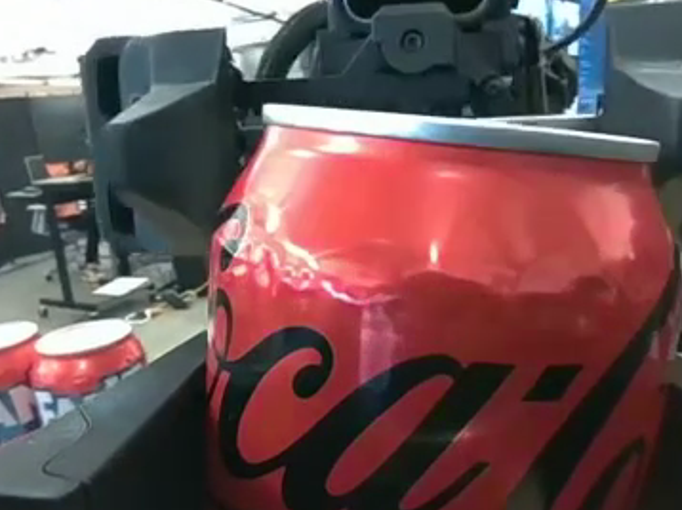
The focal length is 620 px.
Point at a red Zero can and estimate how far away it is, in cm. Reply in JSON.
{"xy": [444, 265], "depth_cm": 6.7}
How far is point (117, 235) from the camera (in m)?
0.175
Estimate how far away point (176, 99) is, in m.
0.130
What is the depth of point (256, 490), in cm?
7.5
